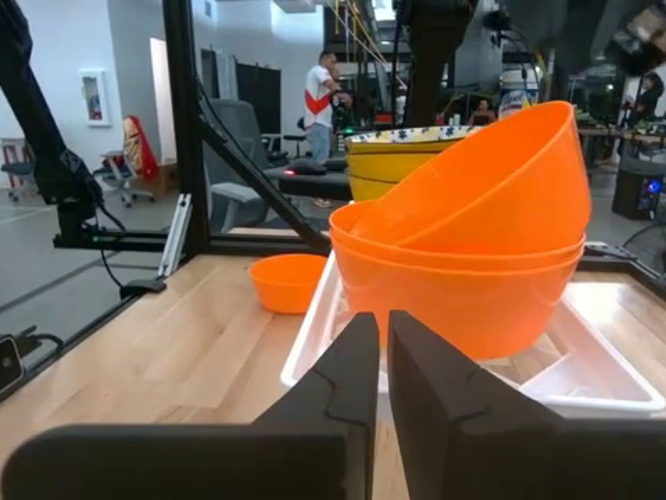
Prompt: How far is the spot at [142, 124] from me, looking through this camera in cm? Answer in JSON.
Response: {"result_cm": 517.4}

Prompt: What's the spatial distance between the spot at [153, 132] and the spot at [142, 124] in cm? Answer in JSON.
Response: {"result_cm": 15.8}

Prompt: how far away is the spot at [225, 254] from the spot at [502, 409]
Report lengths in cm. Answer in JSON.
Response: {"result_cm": 77.1}

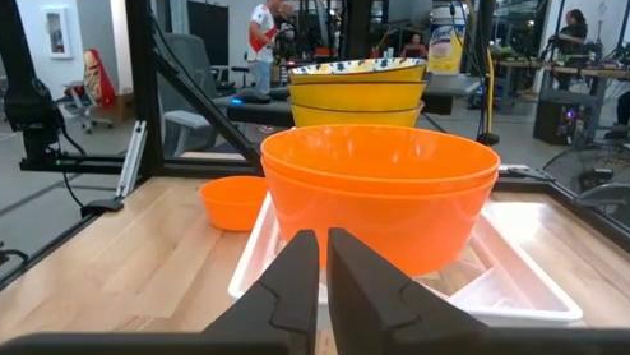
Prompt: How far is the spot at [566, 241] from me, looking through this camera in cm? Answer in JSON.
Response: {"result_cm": 57.8}

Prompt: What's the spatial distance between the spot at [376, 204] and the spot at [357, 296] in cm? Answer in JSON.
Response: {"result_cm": 9.3}

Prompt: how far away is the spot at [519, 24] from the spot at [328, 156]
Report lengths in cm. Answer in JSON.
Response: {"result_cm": 613.9}

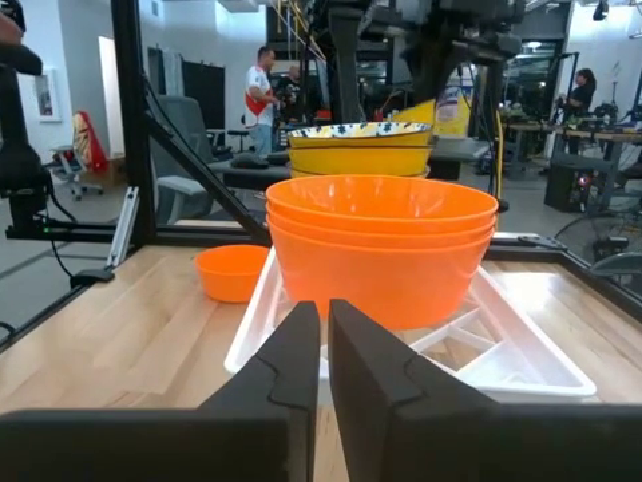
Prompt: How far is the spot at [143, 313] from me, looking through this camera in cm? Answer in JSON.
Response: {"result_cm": 52.0}

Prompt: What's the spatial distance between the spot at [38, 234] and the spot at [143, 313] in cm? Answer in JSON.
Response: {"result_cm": 43.5}

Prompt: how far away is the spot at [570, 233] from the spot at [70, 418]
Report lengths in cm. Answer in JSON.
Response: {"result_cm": 311.5}

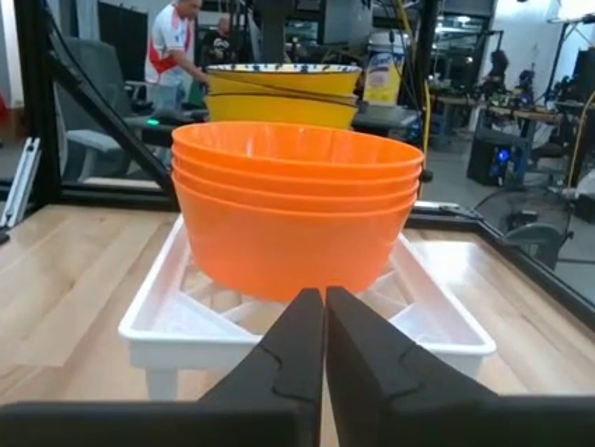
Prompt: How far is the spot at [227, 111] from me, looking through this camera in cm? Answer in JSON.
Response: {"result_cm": 31.5}

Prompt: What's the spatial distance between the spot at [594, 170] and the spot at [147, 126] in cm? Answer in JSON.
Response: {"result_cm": 437.5}

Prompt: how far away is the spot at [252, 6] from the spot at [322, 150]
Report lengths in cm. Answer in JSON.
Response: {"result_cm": 63.4}

